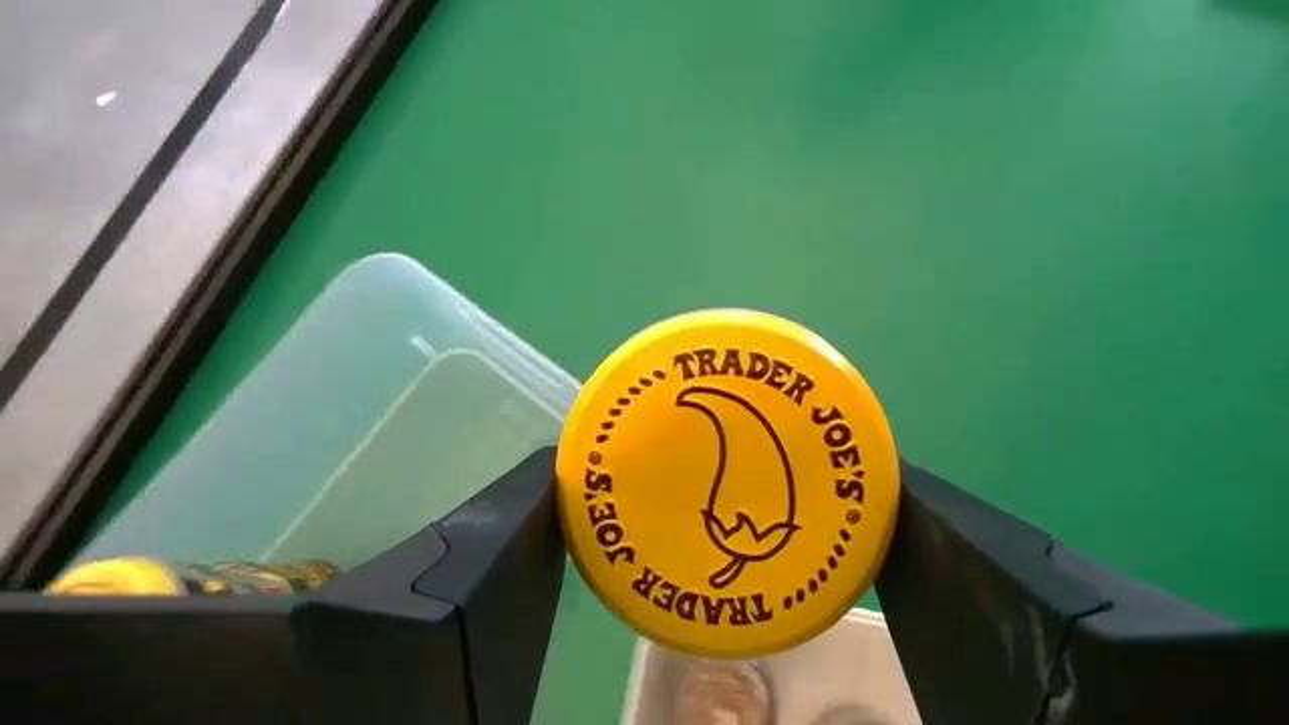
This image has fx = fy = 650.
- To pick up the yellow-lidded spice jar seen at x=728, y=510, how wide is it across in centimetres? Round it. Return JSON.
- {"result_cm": 5}
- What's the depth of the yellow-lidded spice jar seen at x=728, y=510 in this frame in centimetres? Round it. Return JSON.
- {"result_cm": 9}
